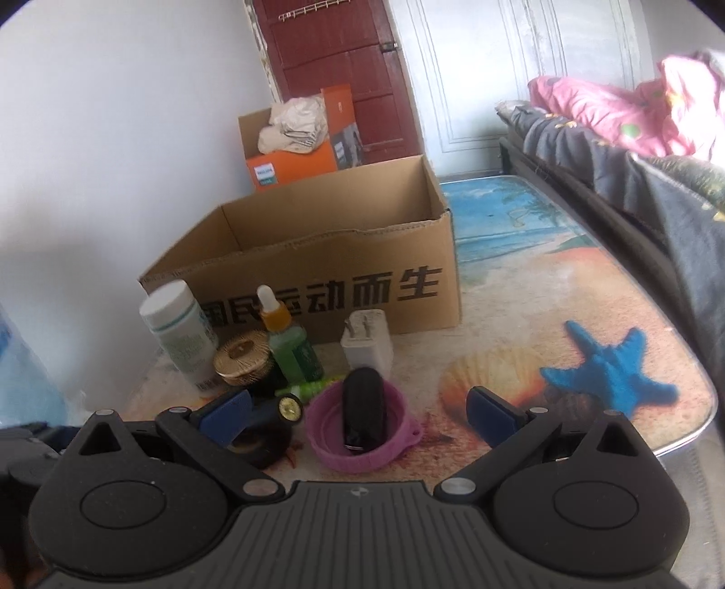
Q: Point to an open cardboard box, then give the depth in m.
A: 326,276, 0.260 m
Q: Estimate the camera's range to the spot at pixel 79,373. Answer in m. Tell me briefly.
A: Roughly 0.617 m from the viewpoint.
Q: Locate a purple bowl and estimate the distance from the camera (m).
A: 353,461, 0.189 m
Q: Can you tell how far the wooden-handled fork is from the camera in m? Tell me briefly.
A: I don't see a wooden-handled fork.
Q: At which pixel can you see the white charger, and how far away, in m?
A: 367,346, 0.228 m
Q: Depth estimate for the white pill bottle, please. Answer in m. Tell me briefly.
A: Its depth is about 0.243 m.
